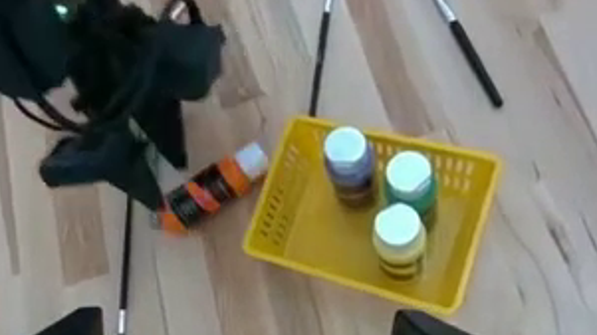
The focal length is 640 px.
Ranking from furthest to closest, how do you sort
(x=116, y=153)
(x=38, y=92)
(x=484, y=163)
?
1. (x=484, y=163)
2. (x=116, y=153)
3. (x=38, y=92)

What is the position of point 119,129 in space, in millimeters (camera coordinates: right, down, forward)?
(-119, -25, 417)

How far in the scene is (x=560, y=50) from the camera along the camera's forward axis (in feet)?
1.778

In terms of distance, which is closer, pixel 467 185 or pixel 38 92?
pixel 38 92

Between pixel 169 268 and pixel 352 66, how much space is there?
23.1 centimetres

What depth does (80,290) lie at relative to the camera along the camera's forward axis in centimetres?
54.1

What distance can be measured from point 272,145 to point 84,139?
0.194m

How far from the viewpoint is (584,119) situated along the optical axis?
51.9 cm

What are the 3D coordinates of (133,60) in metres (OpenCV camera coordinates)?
(-0.111, -0.072, 0.426)

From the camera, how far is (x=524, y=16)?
558 millimetres

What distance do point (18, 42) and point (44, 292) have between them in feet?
0.944

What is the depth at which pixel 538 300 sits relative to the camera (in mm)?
475

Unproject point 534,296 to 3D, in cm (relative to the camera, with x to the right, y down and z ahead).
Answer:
(16.2, 9.2, 47.7)

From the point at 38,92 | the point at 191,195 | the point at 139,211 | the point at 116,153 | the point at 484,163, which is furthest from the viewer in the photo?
the point at 139,211

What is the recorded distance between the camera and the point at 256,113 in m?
0.572

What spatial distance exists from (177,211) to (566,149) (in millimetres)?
296

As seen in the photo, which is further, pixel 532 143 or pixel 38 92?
pixel 532 143

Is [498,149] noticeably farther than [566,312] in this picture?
Yes

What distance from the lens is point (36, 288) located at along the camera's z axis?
0.549 metres

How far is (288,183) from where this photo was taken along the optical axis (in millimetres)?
508

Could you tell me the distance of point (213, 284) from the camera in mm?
521

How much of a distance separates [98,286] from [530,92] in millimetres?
383

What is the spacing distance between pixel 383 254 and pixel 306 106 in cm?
18.2
